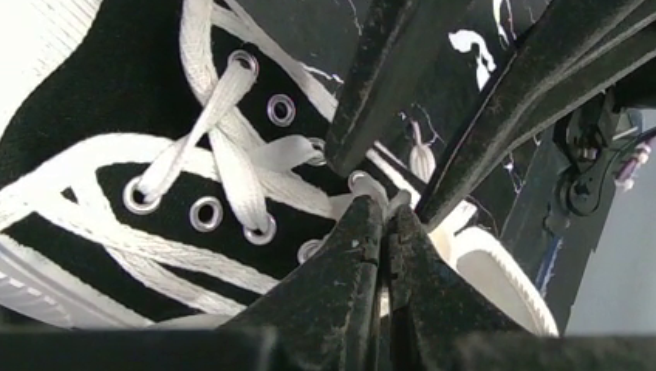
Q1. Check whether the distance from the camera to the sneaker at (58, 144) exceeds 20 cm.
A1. No.

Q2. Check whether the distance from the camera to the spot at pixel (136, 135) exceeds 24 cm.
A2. No.

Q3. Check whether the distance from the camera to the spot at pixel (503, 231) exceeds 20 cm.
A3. Yes.

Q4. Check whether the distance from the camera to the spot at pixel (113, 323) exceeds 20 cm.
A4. No.

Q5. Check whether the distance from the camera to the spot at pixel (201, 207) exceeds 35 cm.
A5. No.

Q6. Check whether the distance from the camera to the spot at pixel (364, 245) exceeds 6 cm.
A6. Yes.

